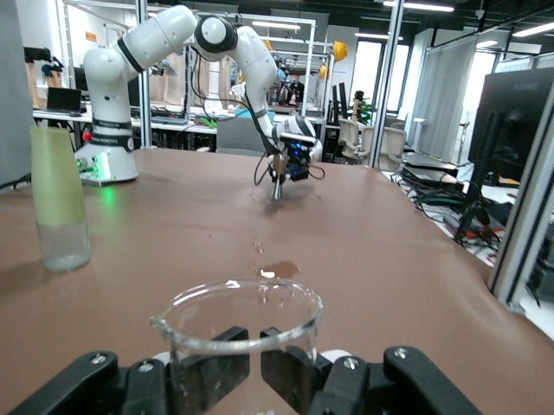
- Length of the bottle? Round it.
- The maximum extent of the bottle is roughly 9 inches.
